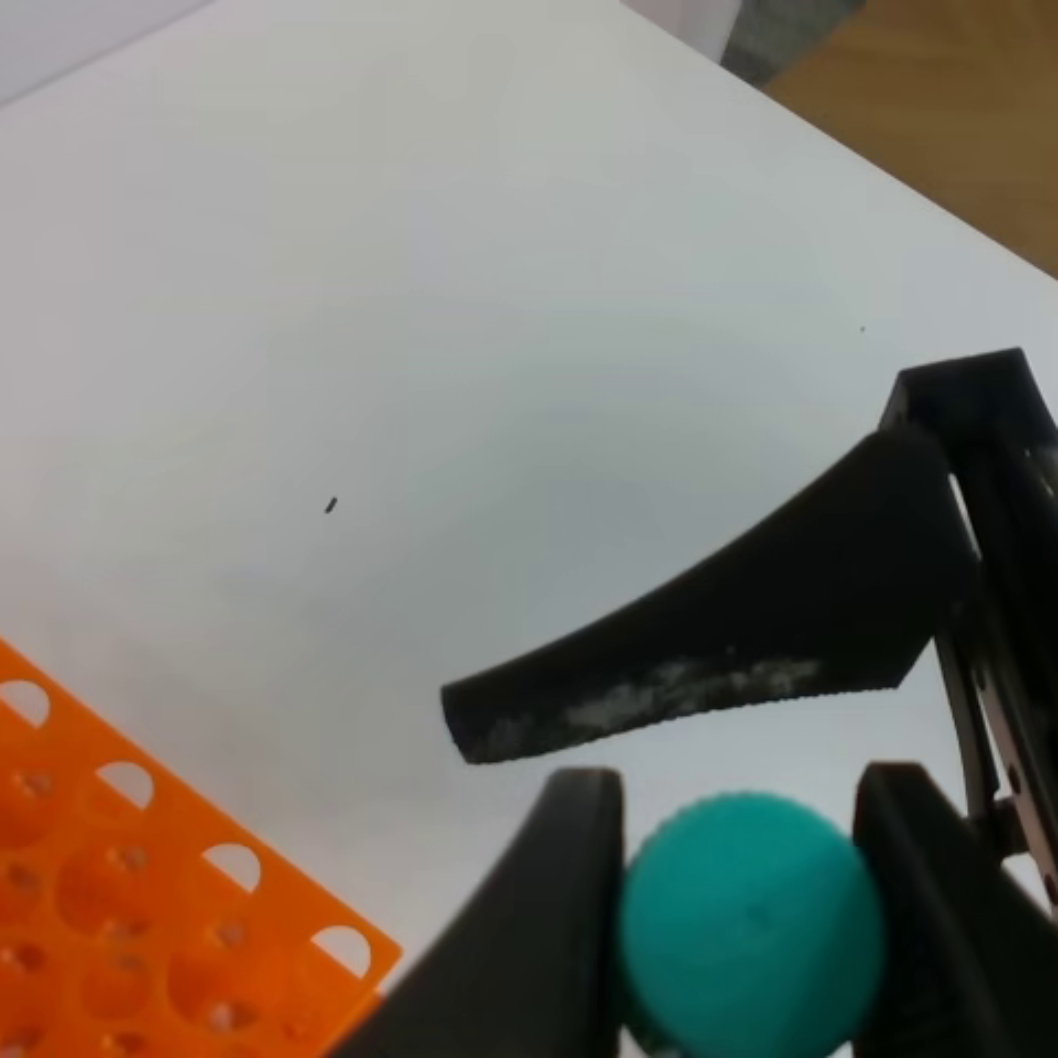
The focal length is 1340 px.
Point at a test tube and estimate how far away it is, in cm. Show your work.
Position in the image: (752, 926)
Opposite edges: (620, 924), (882, 924)
Apparent span = 882 - 620 = 262 px
True span ≈ 1.9 cm
Distance = focal length × true span / apparent span = 1340 × 1.9 / 262 = 9.7 cm
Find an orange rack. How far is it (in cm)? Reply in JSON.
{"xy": [115, 902], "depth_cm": 33.2}
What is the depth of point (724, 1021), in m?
0.091
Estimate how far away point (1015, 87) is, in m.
1.437
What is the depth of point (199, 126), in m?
0.536
